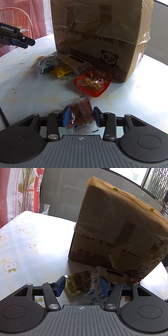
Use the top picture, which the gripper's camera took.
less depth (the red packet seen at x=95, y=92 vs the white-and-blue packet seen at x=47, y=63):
the red packet
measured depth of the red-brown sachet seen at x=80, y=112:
12.7 cm
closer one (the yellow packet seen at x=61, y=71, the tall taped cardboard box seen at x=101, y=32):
the tall taped cardboard box
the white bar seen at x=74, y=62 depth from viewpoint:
25.9 cm
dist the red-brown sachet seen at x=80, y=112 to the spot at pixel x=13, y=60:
40.3 cm
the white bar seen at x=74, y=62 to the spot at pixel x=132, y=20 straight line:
18.1 cm
